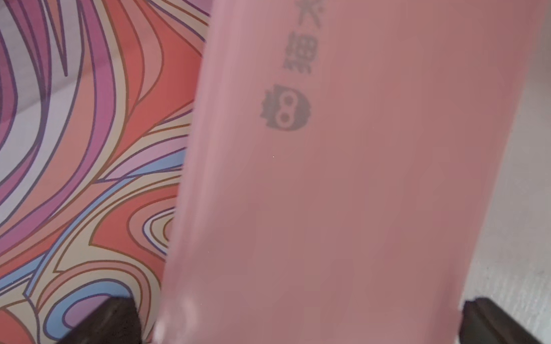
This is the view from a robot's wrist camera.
Q1. Let me know whether the surface at (142,203) is farther from the camera than 1 meter. Return a boolean.
A1. False

Q2. Let me know whether the surface at (165,46) is farther from the camera than 0.8 meters. Return a boolean.
A2. False

Q3. Let me know whether the surface at (273,137) is farther from the camera than 0.13 meters. Return a boolean.
A3. False

Q4. Let me know whether the surface at (241,94) is farther from the camera than 0.03 meters. Return a boolean.
A4. True

Q5. Let me know whether the surface at (122,56) is farther from the camera than 0.9 meters. Return a boolean.
A5. False

